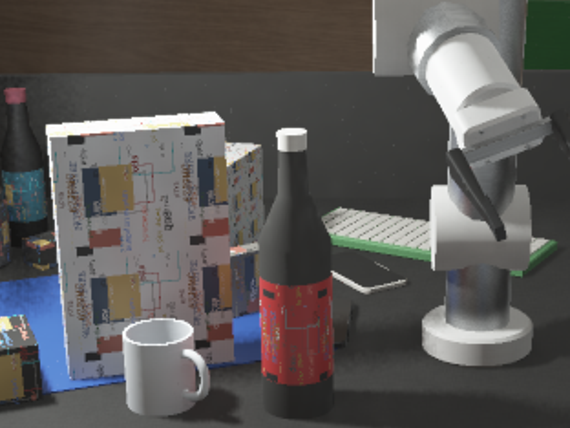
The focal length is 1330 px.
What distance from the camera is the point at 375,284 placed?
175.0 cm

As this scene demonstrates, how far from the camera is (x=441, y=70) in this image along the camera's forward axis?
1.09 m

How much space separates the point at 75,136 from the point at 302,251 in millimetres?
281

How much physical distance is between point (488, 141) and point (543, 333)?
611mm

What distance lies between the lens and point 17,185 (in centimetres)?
193.0

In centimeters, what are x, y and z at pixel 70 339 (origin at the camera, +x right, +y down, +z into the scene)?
(-24.0, 14.0, 148.0)

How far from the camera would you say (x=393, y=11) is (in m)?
1.13

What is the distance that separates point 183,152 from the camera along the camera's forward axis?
4.753 feet

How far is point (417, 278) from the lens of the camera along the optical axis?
178.9 centimetres

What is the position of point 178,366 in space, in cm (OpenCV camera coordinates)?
(-11.3, 16.1, 139.8)

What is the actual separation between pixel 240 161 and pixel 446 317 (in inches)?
15.47

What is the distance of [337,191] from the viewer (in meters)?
2.15

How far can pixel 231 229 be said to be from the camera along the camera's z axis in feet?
5.81

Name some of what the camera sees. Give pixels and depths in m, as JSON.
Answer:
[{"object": "mug", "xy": [161, 368], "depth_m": 1.391}, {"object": "bottle", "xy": [22, 172], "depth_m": 1.924}]
